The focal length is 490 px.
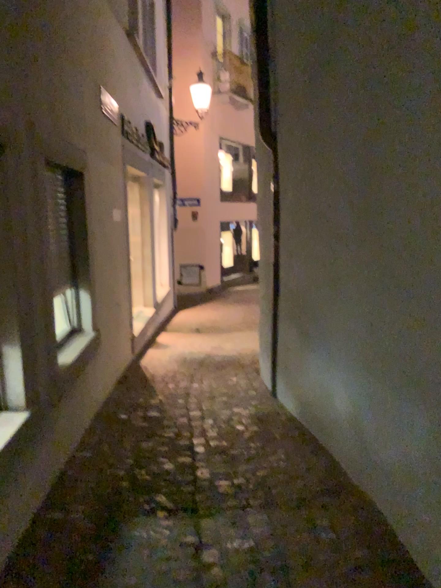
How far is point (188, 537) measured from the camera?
87.4 inches

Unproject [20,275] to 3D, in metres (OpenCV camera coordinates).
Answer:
(-0.87, -0.05, 2.13)

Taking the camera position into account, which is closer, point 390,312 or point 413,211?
point 413,211

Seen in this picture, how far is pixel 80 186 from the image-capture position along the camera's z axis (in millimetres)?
3439

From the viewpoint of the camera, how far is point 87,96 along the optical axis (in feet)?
11.4

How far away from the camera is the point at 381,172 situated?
2.17m

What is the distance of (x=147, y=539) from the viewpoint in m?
2.20

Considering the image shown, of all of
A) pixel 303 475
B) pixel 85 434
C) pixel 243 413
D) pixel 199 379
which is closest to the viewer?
pixel 303 475

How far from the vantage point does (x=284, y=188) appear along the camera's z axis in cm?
359

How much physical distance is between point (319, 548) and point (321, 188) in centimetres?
191

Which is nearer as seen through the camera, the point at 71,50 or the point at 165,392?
the point at 71,50

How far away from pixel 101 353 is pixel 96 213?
1.07 m

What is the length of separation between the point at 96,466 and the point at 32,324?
1140 mm

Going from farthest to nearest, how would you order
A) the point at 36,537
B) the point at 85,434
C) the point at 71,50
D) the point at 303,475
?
the point at 85,434
the point at 71,50
the point at 303,475
the point at 36,537

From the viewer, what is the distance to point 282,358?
402 centimetres

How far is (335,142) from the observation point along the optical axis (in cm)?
265

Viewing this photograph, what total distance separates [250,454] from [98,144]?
252cm

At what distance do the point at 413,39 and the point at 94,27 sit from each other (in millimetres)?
2813

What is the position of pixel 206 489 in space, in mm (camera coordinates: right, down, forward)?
(-70, 1104, 2684)

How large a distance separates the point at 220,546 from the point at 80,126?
8.70ft

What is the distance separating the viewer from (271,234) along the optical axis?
164 inches

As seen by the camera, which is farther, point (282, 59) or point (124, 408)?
point (124, 408)

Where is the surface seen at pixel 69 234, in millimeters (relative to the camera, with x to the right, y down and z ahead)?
(-995, -352, 3240)
